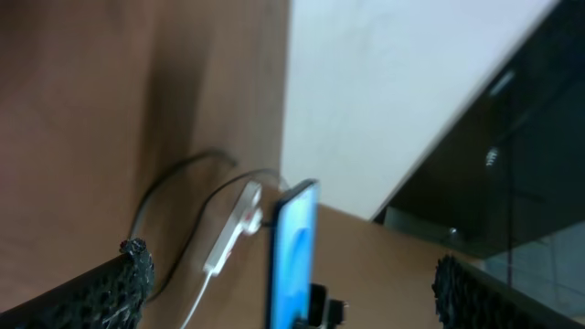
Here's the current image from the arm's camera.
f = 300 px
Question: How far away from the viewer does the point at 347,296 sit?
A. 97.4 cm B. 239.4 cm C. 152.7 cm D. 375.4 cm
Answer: A

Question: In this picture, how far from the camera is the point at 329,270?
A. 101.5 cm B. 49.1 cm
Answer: A

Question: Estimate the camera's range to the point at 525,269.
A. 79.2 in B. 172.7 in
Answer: A

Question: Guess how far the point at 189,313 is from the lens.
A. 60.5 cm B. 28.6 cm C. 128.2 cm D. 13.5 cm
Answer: A

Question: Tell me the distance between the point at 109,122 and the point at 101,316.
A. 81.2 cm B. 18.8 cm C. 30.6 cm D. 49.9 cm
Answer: B

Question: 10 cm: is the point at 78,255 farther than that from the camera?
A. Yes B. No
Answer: A

